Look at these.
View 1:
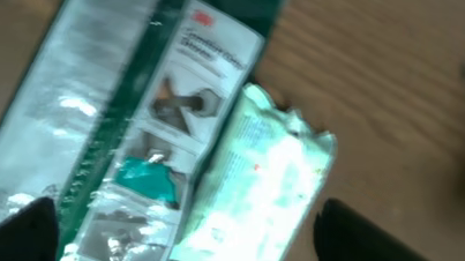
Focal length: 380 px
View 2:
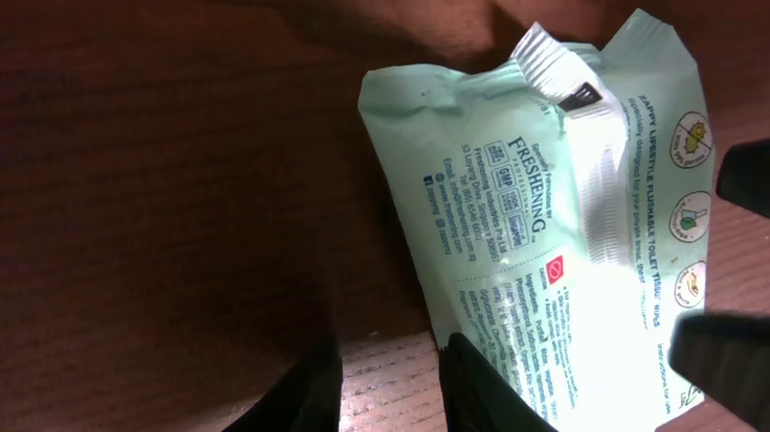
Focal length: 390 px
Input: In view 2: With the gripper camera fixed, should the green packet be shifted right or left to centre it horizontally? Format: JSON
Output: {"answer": "left"}
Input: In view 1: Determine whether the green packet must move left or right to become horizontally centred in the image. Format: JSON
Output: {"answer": "right"}
